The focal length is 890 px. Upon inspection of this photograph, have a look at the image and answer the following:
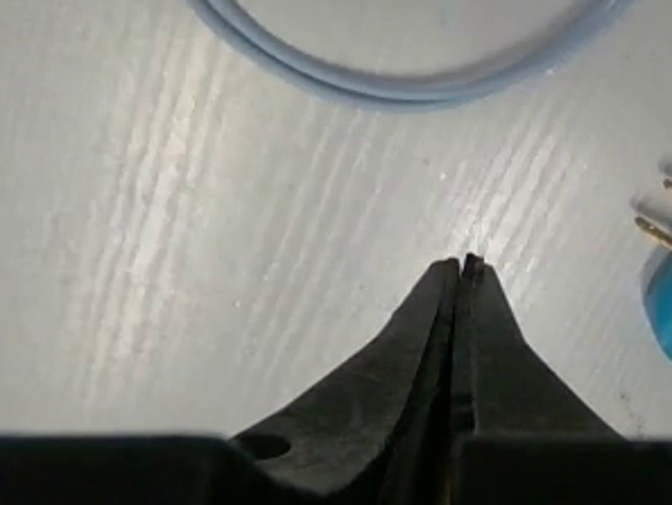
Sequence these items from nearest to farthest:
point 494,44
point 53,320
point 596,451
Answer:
point 596,451 < point 494,44 < point 53,320

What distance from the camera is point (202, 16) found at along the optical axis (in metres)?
0.212

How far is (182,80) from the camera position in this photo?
220 millimetres

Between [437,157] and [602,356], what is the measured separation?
0.255 feet

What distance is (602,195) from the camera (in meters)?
0.225

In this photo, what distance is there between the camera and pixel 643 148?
21.8cm

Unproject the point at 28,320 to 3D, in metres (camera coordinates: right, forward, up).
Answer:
(-0.080, 0.255, -0.017)

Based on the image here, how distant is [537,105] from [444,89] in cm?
2.4

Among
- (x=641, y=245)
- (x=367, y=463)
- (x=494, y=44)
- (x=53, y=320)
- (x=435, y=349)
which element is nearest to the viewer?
(x=367, y=463)

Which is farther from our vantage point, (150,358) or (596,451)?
(150,358)

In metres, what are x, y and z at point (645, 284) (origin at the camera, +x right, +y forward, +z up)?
(0.085, 0.237, -0.009)

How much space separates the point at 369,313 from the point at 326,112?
5.9cm

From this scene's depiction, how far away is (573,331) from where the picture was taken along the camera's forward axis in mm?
245

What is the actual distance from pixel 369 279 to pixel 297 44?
2.61 inches

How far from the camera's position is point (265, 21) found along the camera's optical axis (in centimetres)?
21.1

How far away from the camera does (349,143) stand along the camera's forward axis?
0.224 m

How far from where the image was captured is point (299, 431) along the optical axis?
0.275 feet

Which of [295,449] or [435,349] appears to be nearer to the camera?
[295,449]

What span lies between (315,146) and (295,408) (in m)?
0.139

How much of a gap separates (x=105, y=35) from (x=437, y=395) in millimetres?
153

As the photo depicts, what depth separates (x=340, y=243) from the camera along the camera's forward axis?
23.7cm

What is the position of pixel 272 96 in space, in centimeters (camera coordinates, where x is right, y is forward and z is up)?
(-1.5, 22.0, 3.8)
